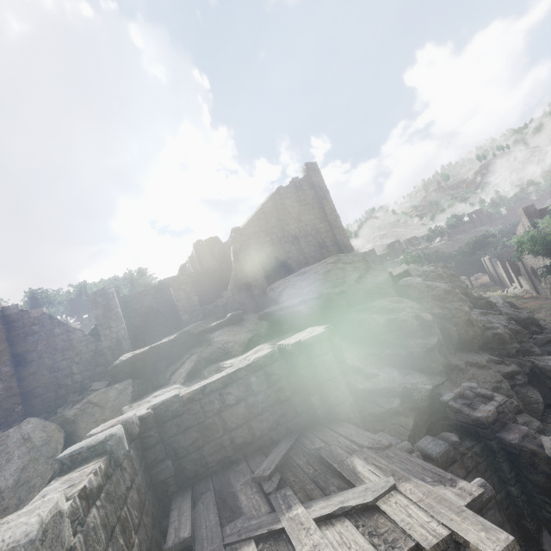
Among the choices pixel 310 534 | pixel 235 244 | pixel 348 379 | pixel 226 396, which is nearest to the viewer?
pixel 310 534

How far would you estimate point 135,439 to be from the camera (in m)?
5.02

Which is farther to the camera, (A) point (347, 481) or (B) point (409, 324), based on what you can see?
(B) point (409, 324)

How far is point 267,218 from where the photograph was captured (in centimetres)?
2316

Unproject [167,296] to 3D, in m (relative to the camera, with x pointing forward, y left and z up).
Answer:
(23.20, 9.10, -1.78)

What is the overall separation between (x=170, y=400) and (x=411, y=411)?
9.68 metres

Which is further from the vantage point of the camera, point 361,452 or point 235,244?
point 235,244

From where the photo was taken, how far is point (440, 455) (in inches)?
306

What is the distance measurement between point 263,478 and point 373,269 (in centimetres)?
1551

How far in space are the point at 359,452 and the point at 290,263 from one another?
18.3m

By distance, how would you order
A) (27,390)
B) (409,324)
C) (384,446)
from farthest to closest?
1. (27,390)
2. (409,324)
3. (384,446)

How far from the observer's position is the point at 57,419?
11570 mm

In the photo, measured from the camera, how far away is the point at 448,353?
15258 mm

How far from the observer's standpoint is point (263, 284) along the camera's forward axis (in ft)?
69.0

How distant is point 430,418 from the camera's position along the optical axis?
1187 cm

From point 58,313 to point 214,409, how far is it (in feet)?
234

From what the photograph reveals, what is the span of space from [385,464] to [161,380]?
11.8 meters

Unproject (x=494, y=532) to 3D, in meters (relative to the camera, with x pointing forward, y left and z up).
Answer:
(2.93, -2.33, -2.73)

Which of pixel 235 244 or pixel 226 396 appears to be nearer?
pixel 226 396

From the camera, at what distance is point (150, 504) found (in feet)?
16.0

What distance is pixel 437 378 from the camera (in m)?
12.7

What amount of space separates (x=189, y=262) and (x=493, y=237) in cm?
7637

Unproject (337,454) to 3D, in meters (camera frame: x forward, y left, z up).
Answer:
(5.09, -1.15, -3.30)
